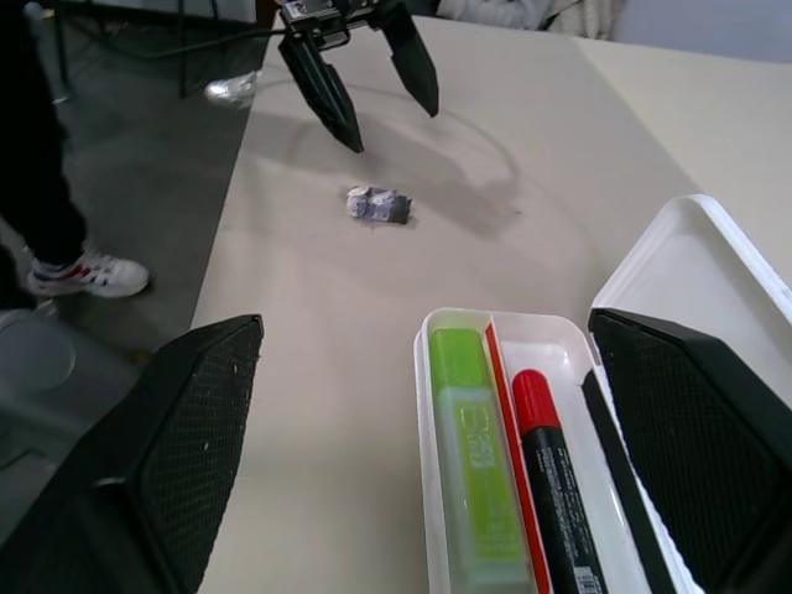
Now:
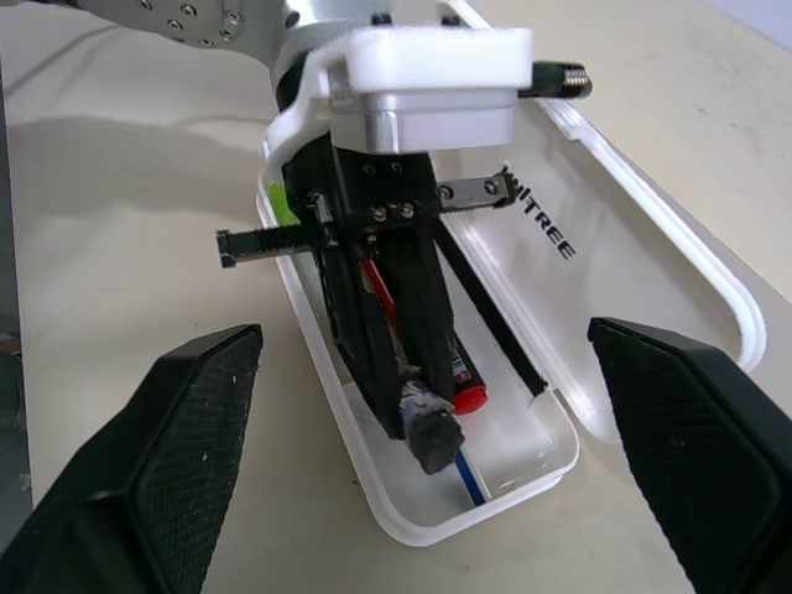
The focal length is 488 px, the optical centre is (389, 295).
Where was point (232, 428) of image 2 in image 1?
on the gripper
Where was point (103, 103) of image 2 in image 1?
[304, 207]
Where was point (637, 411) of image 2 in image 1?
on the gripper
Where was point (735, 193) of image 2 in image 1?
out of view
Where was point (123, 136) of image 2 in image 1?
[311, 243]
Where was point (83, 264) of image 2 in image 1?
hidden
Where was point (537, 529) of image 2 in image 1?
out of view
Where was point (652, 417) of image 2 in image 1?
on the gripper
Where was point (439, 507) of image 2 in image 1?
out of view
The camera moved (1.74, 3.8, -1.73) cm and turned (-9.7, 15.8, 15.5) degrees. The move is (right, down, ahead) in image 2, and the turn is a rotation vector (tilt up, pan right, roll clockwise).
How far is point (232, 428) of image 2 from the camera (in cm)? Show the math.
Same point in image 1: it moves with the camera, so can't triangulate
Depth ≈ 8.4 cm
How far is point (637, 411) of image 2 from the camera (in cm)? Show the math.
Same point in image 1: it moves with the camera, so can't triangulate
Depth ≈ 8.3 cm
